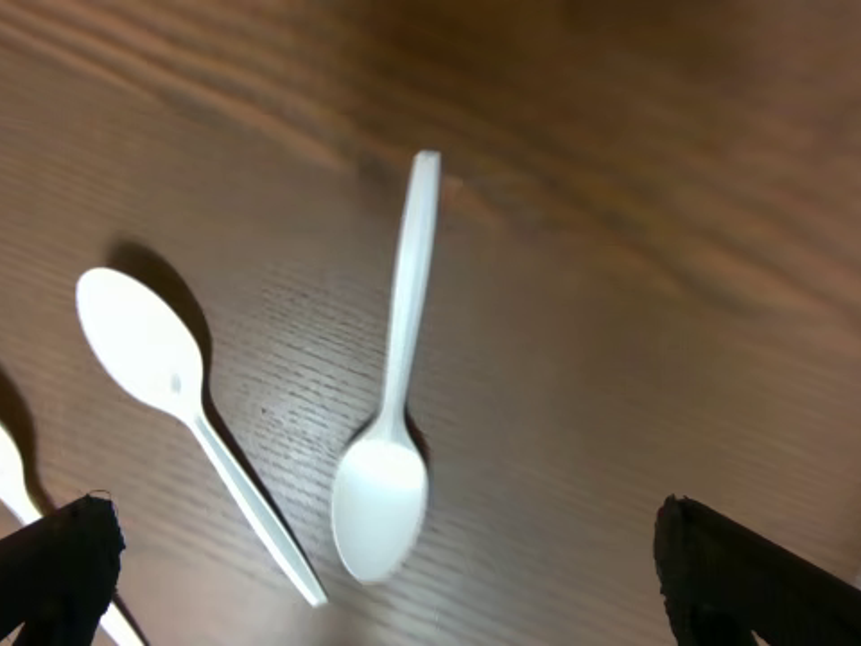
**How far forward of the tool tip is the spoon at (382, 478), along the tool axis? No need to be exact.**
4 in.

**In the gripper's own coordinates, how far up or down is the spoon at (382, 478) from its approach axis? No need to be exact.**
Down 3 in.

